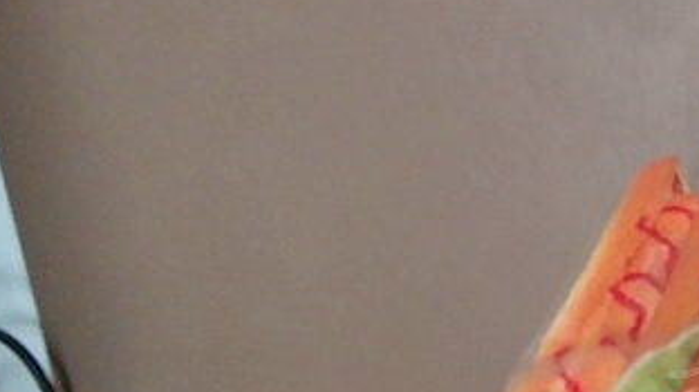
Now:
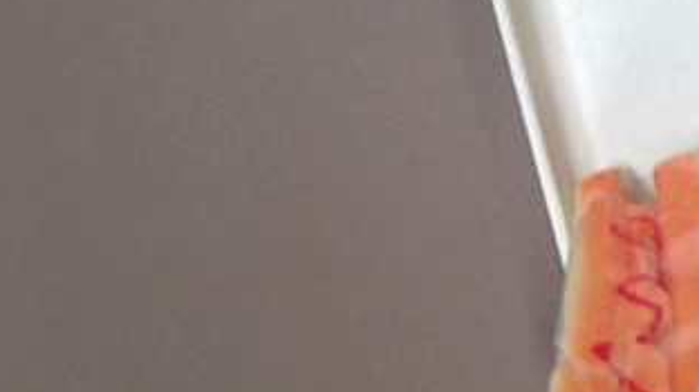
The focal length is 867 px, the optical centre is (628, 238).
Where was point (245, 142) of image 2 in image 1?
[571, 283]
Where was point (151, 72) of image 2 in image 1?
[509, 234]
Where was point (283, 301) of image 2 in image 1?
hidden
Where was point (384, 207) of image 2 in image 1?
hidden
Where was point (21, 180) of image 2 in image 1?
[388, 292]
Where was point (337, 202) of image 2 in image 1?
hidden
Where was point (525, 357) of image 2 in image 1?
out of view
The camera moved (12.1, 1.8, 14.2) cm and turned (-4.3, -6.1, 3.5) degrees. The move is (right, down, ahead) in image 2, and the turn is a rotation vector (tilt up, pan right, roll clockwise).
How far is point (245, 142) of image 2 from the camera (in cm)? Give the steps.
Same point in image 1: (571, 283)
Lens distortion: small
Without the rotation = (571, 283) rotated by (4.3, 6.1, -3.5) degrees = (664, 218)
Parallax in x = 664 − 245 = 419 px
Pixels from centre = 664 − 628 = 36 px
Depth = (focal length × move right − pixels from centre × move ahead) ÷ parallax = (867 × 12.1 − 36 × 14.2) ÷ 419 = (10490.7 − 511.2) ÷ 419 = 9979.5 ÷ 419 = 23.8 cm
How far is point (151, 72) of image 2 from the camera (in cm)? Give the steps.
Same point in image 1: (509, 234)
Lens distortion: small
Without the rotation = (509, 234) rotated by (4.3, 6.1, -3.5) degrees = (600, 174)
Parallax in x = 600 − 151 = 449 px
Pixels from centre = 600 − 628 = -28 px
Depth = (focal length × move right − pixels from centre × move ahead) ÷ parallax = (867 × 12.1 − (-28) × 14.2) ÷ 449 = (10490.7 − (-397.6)) ÷ 449 = 10888.3 ÷ 449 = 24.3 cm
